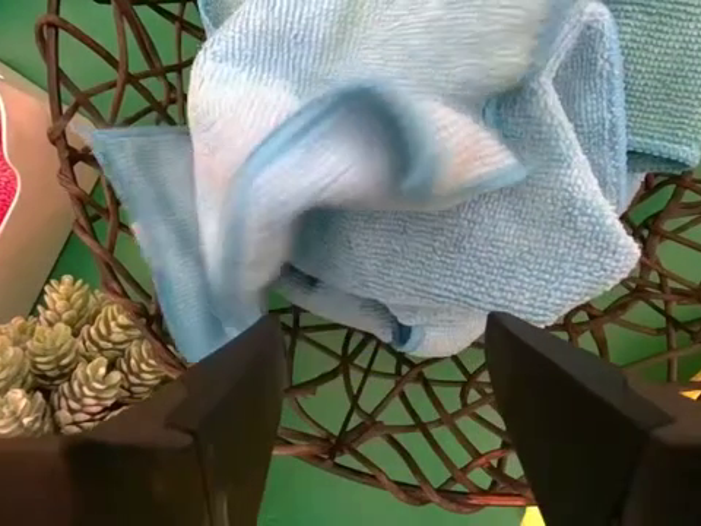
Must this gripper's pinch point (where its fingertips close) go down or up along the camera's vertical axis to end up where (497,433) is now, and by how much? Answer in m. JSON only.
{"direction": "down", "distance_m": 0.049}

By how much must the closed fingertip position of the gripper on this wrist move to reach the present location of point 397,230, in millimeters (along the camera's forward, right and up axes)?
(38, 7, 29)

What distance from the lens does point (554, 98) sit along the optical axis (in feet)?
0.42

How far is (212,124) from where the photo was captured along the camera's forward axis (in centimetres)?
13.5

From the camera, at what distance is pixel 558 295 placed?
0.457 feet

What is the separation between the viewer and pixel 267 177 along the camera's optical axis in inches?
4.98

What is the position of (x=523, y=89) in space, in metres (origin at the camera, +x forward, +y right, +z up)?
(0.126, 0.046, 0.046)

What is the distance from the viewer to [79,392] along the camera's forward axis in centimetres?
17.6

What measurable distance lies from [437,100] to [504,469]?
13.3 cm

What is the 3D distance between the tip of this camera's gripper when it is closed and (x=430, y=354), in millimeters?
85

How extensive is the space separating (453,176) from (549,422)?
6.7 cm

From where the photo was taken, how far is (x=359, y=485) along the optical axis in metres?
0.27

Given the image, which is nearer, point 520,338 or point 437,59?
point 520,338

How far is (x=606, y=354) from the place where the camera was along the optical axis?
213 mm

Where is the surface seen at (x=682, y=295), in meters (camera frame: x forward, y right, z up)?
(0.203, 0.141, -0.014)

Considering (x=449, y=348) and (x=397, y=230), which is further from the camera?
(x=449, y=348)

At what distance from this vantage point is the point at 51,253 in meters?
0.28

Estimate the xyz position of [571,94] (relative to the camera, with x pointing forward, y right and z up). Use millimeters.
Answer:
(144, 67, 51)

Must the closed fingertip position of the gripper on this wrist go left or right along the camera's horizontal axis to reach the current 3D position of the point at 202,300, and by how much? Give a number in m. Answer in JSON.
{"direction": "left", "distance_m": 0.066}

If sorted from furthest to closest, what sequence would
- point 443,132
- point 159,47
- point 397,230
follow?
1. point 159,47
2. point 397,230
3. point 443,132

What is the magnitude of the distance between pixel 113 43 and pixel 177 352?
0.690 ft

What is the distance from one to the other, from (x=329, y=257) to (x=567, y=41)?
9.5 cm

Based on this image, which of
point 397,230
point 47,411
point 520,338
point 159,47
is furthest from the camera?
point 159,47

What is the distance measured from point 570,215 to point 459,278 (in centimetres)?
3.5

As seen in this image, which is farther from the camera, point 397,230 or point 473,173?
point 397,230

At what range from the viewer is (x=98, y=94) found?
0.19 m

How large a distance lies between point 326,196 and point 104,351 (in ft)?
0.40
